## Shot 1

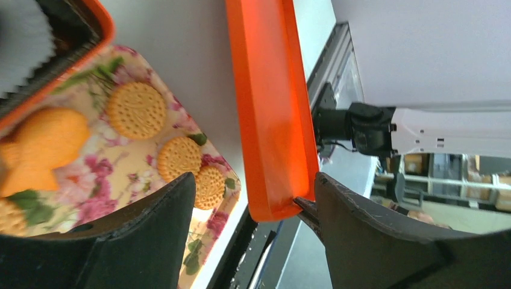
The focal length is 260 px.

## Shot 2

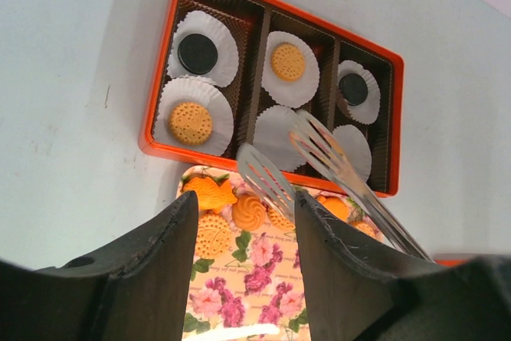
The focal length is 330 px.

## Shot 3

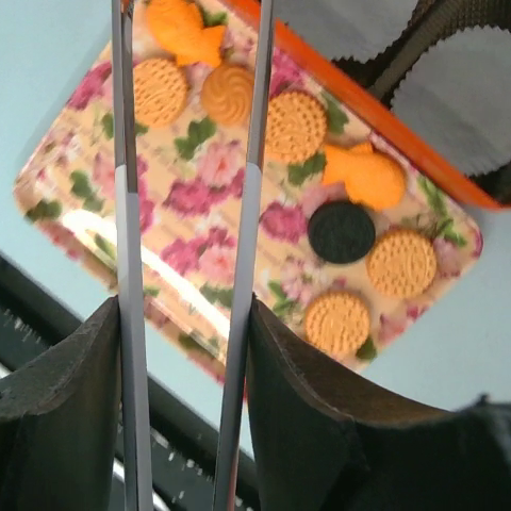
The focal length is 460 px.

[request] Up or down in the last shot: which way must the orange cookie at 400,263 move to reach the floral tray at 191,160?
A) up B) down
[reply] A
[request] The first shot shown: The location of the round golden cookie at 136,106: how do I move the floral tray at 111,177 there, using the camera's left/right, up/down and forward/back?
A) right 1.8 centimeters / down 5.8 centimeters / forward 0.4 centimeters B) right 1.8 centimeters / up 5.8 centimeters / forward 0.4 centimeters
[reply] B
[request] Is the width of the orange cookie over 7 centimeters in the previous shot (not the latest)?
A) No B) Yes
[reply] A
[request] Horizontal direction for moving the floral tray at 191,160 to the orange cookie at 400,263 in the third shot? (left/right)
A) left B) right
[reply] B
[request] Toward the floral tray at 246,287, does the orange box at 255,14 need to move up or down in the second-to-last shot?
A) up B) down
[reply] B
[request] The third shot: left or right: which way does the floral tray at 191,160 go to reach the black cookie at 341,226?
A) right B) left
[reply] A
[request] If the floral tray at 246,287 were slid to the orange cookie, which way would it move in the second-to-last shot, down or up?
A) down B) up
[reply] B
